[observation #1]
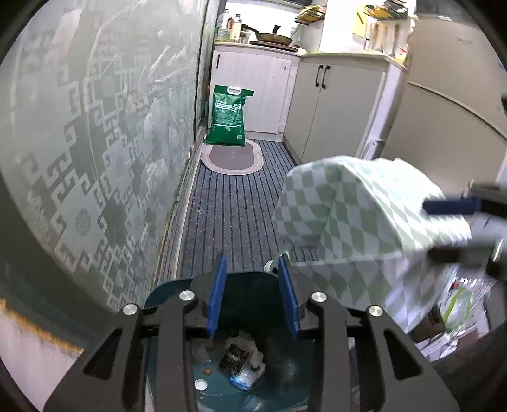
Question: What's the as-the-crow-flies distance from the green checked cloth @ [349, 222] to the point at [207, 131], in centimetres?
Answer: Approx. 127.6 centimetres.

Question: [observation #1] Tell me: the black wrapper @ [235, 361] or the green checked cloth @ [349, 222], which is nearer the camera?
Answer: The green checked cloth.

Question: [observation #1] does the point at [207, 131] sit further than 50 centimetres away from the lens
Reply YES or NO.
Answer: YES.

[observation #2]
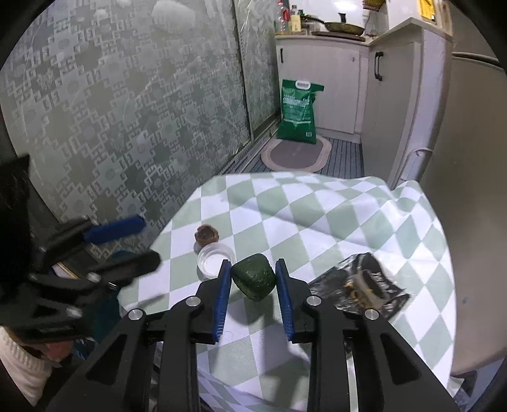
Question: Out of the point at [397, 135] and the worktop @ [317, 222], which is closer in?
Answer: The worktop @ [317, 222].

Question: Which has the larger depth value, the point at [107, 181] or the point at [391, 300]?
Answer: The point at [107, 181].

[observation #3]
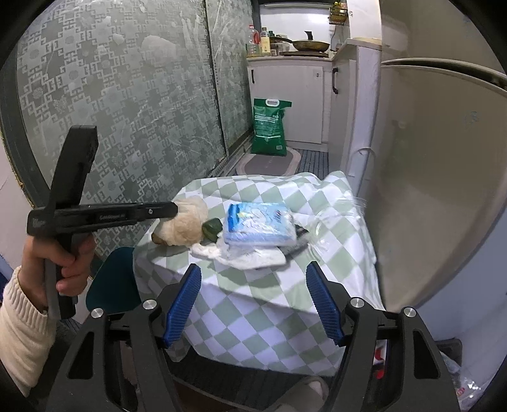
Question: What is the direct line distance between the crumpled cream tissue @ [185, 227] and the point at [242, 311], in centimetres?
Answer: Approx. 12.0 centimetres.

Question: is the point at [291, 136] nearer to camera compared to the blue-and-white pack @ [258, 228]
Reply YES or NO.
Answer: NO.

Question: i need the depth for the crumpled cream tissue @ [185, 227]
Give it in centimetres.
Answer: Approx. 22.8 centimetres.

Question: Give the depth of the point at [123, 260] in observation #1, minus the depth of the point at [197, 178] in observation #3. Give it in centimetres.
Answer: -65.4 centimetres.

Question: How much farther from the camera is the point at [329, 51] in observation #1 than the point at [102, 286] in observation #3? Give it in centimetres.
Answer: 55.7 centimetres.

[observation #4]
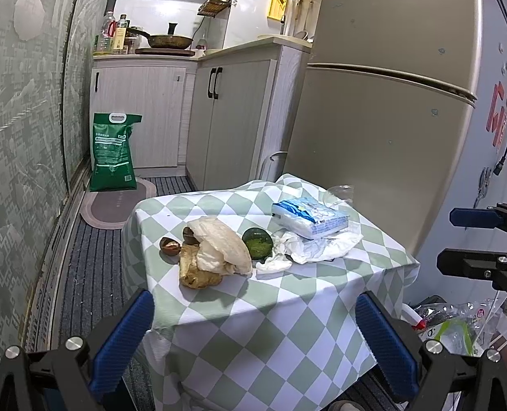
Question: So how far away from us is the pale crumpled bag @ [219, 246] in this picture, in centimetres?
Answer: Approx. 17.7 centimetres.

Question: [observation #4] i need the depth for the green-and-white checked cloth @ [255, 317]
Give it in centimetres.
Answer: Approx. 16.8 centimetres.

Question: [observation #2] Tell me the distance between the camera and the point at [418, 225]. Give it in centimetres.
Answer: Approx. 14.1 centimetres.

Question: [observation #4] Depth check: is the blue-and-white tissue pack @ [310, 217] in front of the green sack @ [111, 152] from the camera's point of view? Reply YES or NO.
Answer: YES.

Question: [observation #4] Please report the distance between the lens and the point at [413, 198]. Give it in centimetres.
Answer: Approx. 32.9 centimetres.

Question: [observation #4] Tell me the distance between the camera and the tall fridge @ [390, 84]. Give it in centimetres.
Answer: Approx. 33.7 centimetres.

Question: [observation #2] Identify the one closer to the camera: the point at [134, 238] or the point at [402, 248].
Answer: The point at [402, 248].

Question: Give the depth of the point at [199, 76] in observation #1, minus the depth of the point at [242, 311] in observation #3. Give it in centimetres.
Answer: 53.1 centimetres.

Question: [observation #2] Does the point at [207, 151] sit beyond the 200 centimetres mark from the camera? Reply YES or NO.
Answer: NO.

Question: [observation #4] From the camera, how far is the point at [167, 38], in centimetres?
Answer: Approx. 125.7 centimetres.

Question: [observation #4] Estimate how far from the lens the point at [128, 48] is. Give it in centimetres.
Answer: Approx. 112.4 centimetres.

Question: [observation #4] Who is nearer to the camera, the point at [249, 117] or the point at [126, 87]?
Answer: The point at [249, 117].

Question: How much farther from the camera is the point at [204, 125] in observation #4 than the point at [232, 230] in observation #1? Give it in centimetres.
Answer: 35.4 centimetres.

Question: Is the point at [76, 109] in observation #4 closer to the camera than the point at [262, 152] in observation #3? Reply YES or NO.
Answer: YES.

